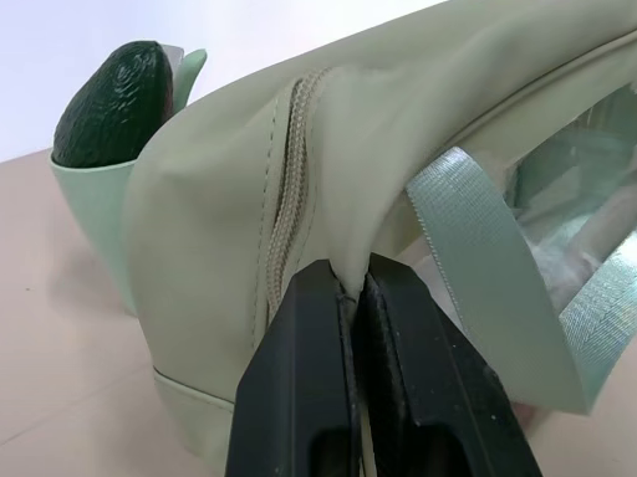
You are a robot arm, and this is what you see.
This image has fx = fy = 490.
[request] depth of point <502, 231>
I need it in metres. Leave out the unit.
[reply] 0.104
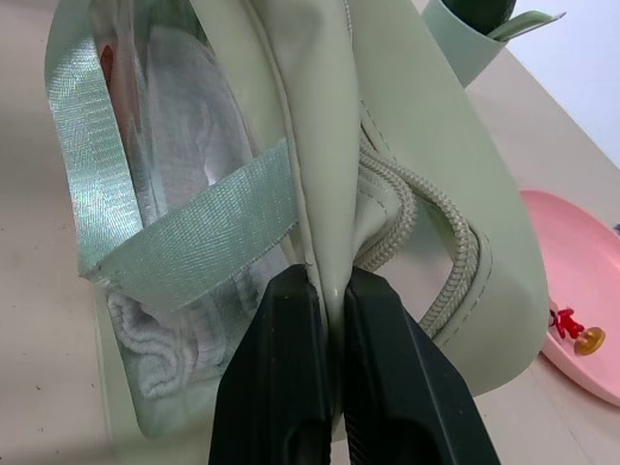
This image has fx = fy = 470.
[request] depth of the pouch at <377, 102>
I need it in metres. Leave out the unit.
[reply] 0.121
